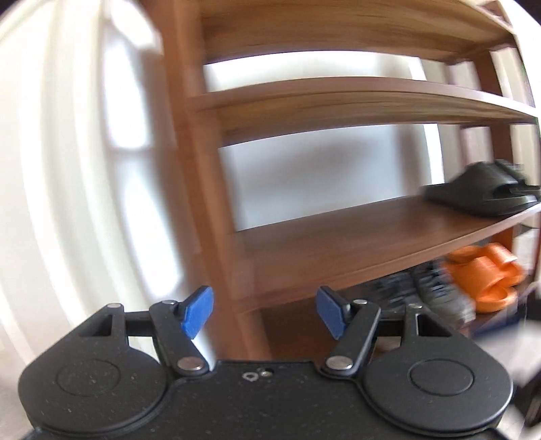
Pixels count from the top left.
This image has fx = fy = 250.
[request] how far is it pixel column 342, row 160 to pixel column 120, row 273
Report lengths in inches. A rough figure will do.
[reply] 21
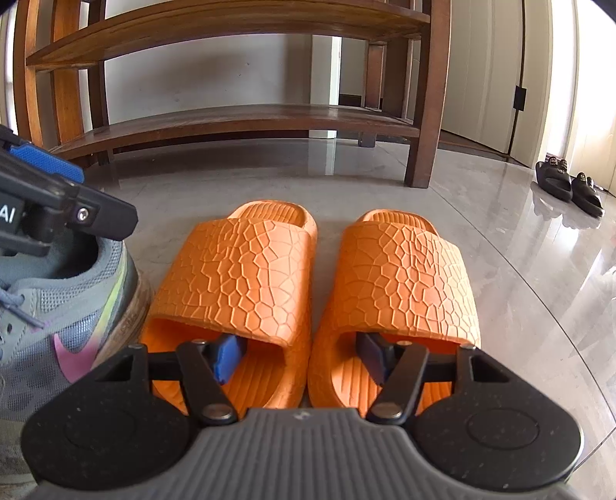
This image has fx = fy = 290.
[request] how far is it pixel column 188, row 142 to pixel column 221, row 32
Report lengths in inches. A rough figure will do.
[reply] 12
